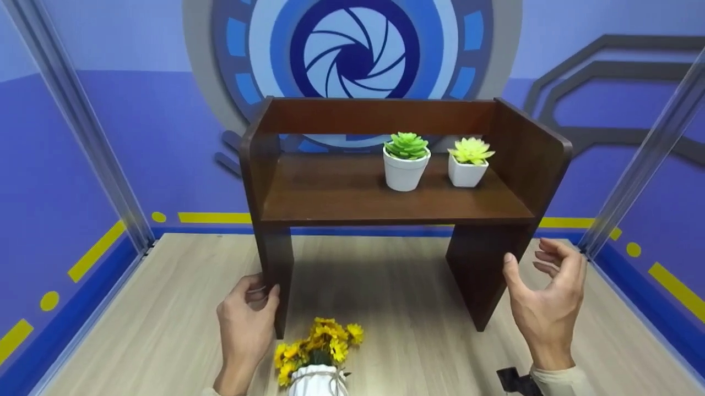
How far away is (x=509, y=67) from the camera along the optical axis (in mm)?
563

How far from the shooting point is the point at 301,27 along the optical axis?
1.695 feet

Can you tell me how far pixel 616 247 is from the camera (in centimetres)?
74.4

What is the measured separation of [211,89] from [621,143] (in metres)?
0.893

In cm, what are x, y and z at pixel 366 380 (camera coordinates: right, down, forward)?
(3.1, 32.2, 49.9)

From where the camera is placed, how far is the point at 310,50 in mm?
540

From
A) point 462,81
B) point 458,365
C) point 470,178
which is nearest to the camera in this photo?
point 470,178

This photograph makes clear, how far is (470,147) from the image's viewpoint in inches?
17.68

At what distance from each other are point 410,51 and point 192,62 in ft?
1.339

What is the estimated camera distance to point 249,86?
0.578 metres

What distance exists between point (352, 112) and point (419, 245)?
0.391 metres

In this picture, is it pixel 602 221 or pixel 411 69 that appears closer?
pixel 411 69

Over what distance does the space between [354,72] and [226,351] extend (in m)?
0.508

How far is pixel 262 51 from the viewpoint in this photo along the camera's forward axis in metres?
0.540

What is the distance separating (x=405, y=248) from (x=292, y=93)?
0.468m

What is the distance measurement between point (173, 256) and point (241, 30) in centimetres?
53.9

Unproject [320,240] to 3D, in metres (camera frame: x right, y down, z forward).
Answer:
(-0.076, 0.130, 0.785)

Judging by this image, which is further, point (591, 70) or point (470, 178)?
point (591, 70)

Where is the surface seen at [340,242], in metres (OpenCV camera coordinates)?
(-0.022, 0.132, 0.779)

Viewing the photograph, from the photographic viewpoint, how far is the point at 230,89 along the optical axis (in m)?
0.580

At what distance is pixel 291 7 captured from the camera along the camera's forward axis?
1.630 feet

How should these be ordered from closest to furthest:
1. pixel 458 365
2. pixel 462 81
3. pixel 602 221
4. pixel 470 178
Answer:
1. pixel 470 178
2. pixel 458 365
3. pixel 462 81
4. pixel 602 221
